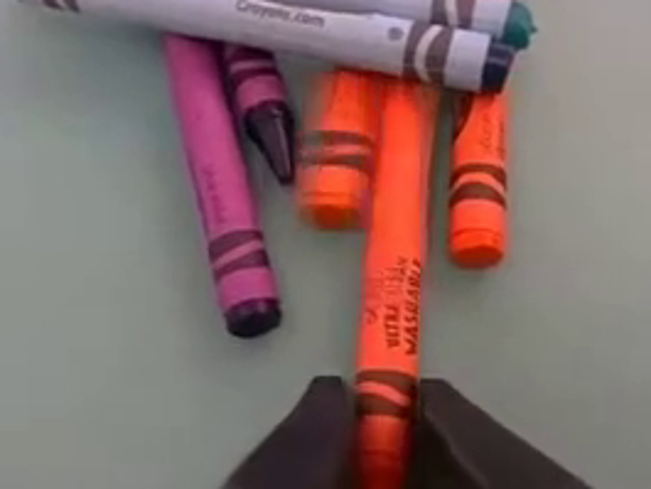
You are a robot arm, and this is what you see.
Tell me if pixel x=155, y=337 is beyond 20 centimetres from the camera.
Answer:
nope
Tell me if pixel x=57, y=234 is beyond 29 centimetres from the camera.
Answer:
nope
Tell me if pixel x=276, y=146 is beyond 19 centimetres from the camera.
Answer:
nope
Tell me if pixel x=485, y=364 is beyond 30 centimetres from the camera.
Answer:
nope
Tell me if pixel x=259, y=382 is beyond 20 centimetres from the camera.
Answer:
nope
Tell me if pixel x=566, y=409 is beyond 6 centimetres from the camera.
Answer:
yep
